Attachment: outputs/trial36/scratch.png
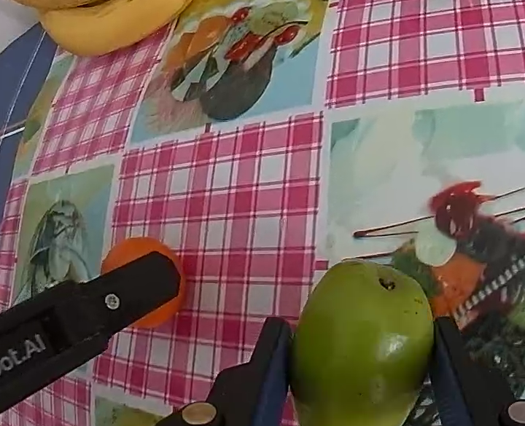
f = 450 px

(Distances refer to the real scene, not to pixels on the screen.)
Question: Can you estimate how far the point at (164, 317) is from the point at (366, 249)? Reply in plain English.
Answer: Somewhere around 0.087 meters.

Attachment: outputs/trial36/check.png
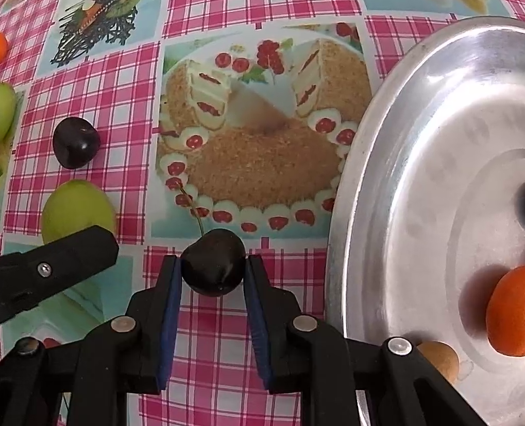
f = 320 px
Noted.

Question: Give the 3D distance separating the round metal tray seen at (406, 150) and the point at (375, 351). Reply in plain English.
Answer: ~0.087 meters

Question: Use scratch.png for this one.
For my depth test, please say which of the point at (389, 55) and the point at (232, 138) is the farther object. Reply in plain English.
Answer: The point at (232, 138) is deeper.

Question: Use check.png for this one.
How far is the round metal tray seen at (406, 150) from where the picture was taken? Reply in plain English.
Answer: Somewhere near 0.128 meters.

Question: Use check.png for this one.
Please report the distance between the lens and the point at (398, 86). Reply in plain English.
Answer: About 0.109 meters from the camera.

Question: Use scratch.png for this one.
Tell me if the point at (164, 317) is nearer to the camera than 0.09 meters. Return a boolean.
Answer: False

